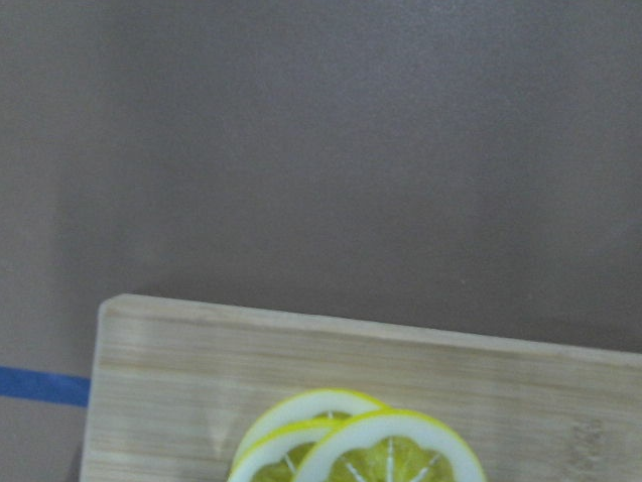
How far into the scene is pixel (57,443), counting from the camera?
About 16.0 centimeters
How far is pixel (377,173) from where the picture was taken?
About 16.0 centimeters
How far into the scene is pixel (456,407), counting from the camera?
About 14.8 centimeters
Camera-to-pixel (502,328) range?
About 16.2 centimeters
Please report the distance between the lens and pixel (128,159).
About 15.8 centimeters
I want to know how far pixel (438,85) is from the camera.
About 15.9 centimeters
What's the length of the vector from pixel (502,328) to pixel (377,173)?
About 6.9 centimeters
